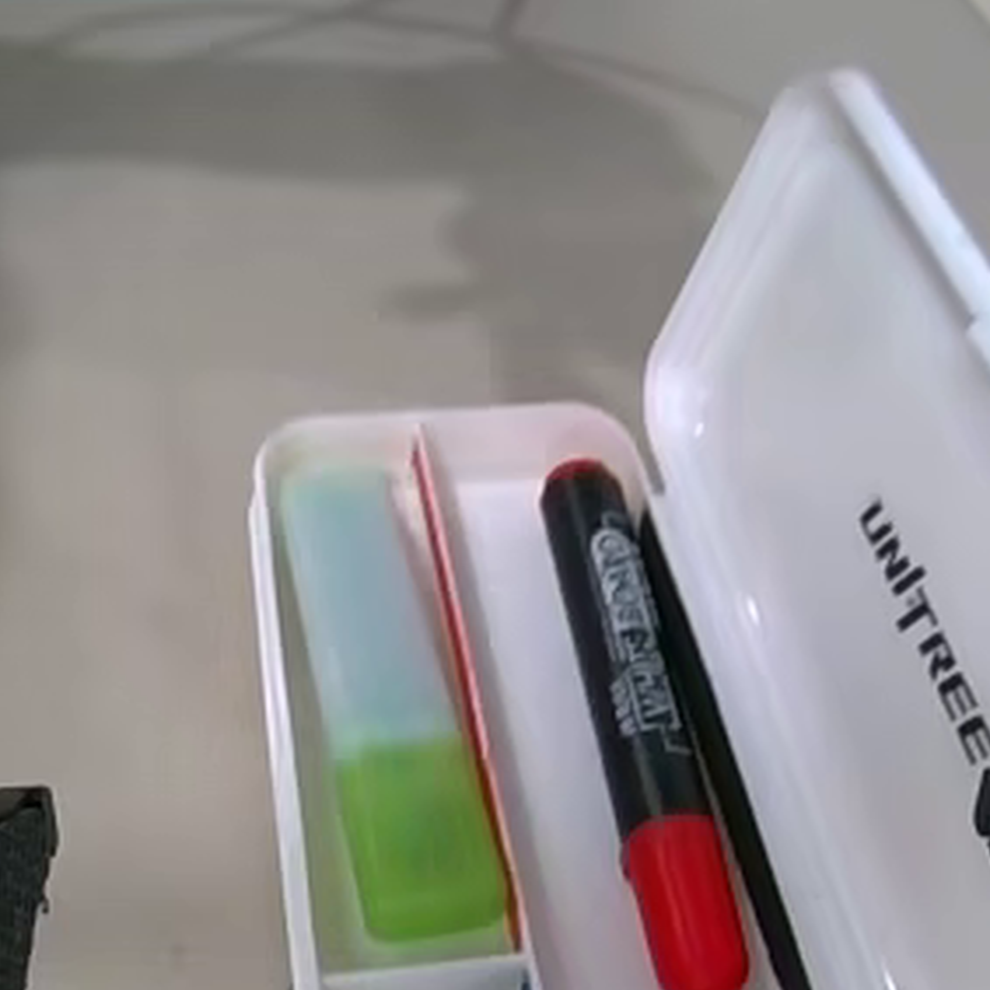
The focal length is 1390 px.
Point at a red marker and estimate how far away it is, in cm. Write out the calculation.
Position in the image: (669, 834)
Edges: (598, 745), (687, 724)
Apparent span = √((687 - 598)² + (745 - 724)²) = 91 px
True span ≈ 1.8 cm
Distance = focal length × true span / apparent span = 1390 × 1.8 / 91 = 27.5 cm
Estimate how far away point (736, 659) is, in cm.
27.7
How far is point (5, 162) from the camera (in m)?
0.397
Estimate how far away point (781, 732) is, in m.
0.266
